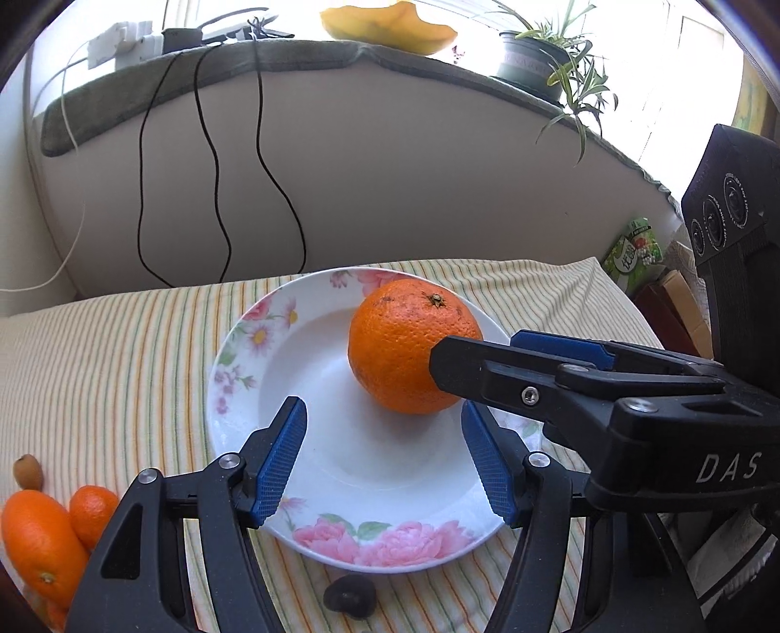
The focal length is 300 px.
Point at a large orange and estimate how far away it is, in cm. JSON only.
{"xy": [396, 326], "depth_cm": 13.3}
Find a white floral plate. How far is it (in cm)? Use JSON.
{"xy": [385, 493], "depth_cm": 13.0}
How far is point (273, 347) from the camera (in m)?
0.159
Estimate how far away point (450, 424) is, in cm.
16.2
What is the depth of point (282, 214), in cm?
35.0
